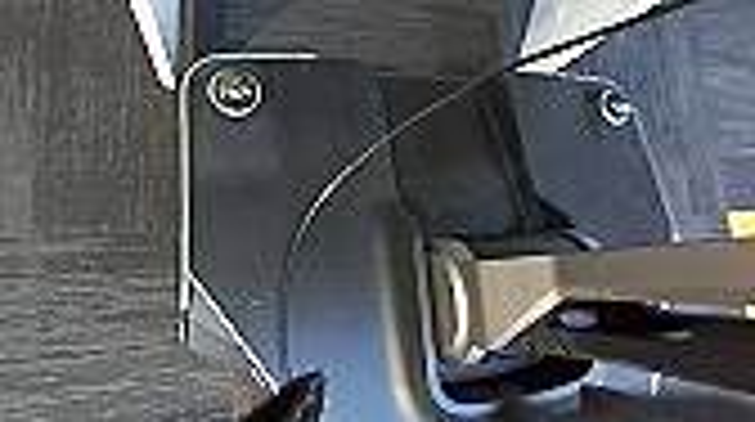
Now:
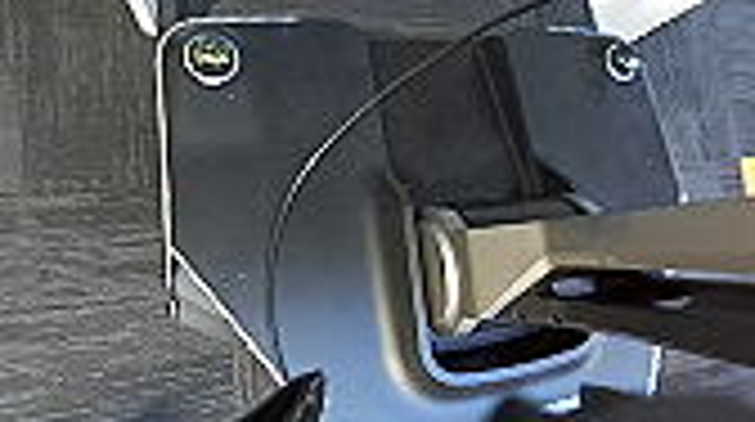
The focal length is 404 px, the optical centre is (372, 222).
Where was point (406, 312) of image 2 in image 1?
[415, 341]
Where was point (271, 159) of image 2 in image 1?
[288, 188]
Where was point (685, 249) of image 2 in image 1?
[692, 283]
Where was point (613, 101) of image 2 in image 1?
[607, 142]
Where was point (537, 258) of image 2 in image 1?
[546, 289]
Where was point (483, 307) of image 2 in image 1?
[492, 338]
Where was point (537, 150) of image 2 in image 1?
[537, 187]
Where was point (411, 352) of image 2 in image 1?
[420, 382]
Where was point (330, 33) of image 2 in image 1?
[345, 72]
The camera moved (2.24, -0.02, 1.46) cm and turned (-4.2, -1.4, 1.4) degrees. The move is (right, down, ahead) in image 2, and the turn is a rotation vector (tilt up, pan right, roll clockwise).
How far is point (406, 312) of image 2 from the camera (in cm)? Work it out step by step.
In image 1: (415, 341)
Lens distortion: small
Corrected for the turn = (415, 341) rotated by (4.2, 1.4, -1.4) degrees = (427, 309)
Disparity in x = 427 - 406 = 21 px
Pixels from centre = 427 - 372 = 55 px
Depth = (focal length * move right - pixels from centre * move ahead) / disparity = (404 * 2.24 - 55 * 1.46) / 21 = (904.96 - 80.3) / 21 = 824.66 / 21 = 39.3 cm
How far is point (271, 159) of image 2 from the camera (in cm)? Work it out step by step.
In image 1: (288, 188)
Lens distortion: small
Corrected for the turn = (288, 188) rotated by (4.2, 1.4, -1.4) degrees = (296, 160)
Disparity in x = 296 - 271 = 25 px
Pixels from centre = 296 - 372 = -76 px
Depth = (focal length * move right - pixels from centre * move ahead) / disparity = (404 * 2.24 - (-76) * 1.46) / 25 = (904.96 - (-110.96)) / 25 = 1015.92 / 25 = 40.6 cm
